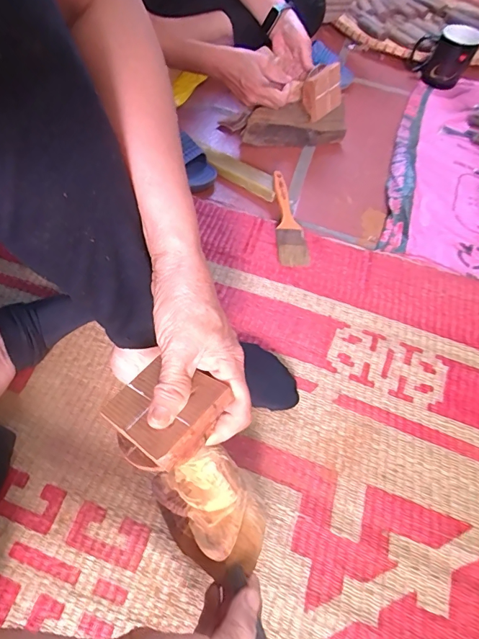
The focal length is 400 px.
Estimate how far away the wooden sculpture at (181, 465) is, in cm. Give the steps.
Edge pixels: (141, 370), (256, 565)
Actual size across the view ≈ 18.6 cm
Size in pixels = sqrt((256 - 141)^2 + (565 - 370)^2) = 226 px
Distance from the camera = focal length * actual size / size in pixels = 400 * 18.6 / 226 = 32.9 cm
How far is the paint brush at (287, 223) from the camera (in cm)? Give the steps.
Edge pixels: (280, 172), (291, 267)
Actual size across the view ≈ 15.0 cm
Size in pixels = sqrt((291 - 280)^2 + (267 - 172)^2) = 96 px
Distance from the camera = focal length * actual size / size in pixels = 400 * 15.0 / 96 = 62.5 cm
